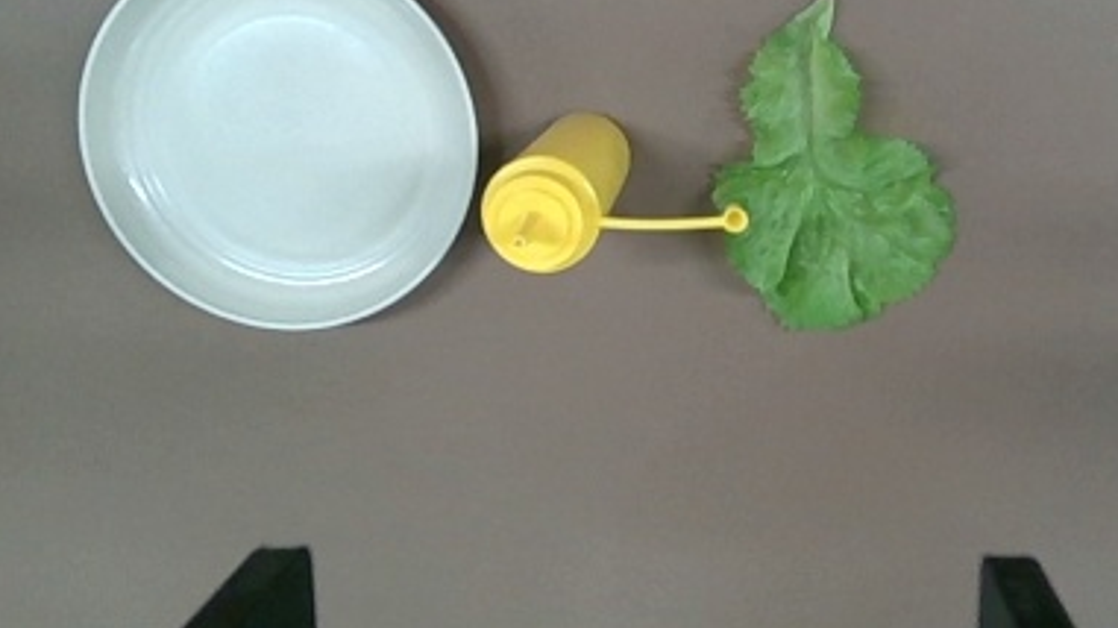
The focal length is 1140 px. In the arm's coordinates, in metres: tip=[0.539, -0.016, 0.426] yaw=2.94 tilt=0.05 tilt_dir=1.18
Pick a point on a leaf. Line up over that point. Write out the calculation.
Leaf: at (852, 209)
Spot straight below the gripper: (711, 145)
Gap right in the image ≈ 0.072 m
Gap up in the image ≈ -0.032 m
Image right, in the arm's axes = (cos(yaw), sin(yaw)) = (cos(2.94), sin(2.94)) = (-0.980, 0.200)
Image up, in the arm's axes = (-sin(yaw), cos(yaw)) = (-0.200, -0.980)
Move = gap right × image right + gap up × image up = 0.072 × (-0.980, 0.200) + (-0.032) × (-0.200, -0.980) = (-0.064, 0.046) m
New position = tip + move = (0.539, -0.016) + (-0.064, 0.046) = (0.475, 0.030) m
Distance to move = √((-0.064)² + 0.046²) = 0.079 m
Lined up already (within 0.02 m)? 0.079 ≥ 0.02, so no
